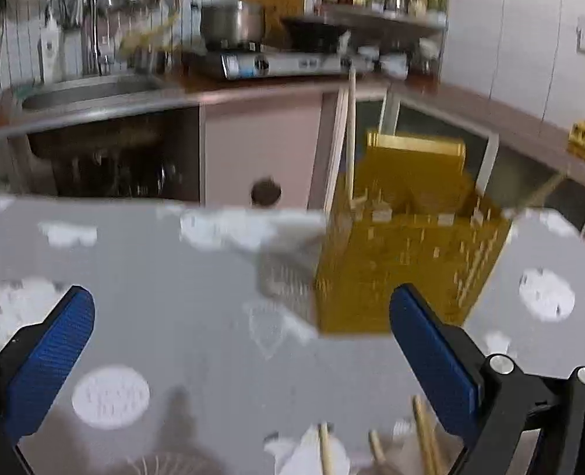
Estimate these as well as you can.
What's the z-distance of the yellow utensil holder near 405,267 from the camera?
about 283 mm

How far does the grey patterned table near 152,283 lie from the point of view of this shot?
about 340 mm

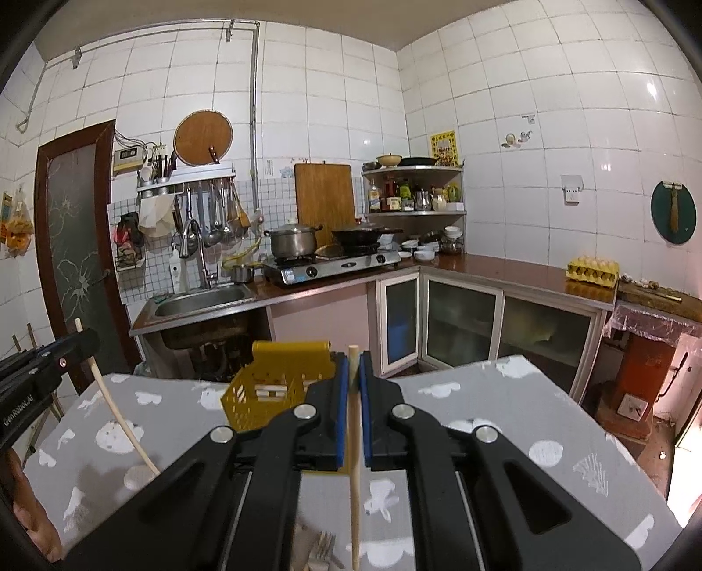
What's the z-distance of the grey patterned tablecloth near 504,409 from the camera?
about 374 mm

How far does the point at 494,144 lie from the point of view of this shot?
about 1464 mm

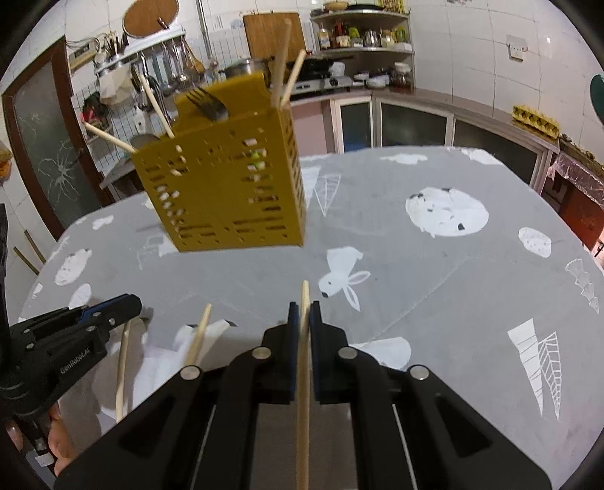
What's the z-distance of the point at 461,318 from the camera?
about 140 mm

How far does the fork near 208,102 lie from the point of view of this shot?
about 198 mm

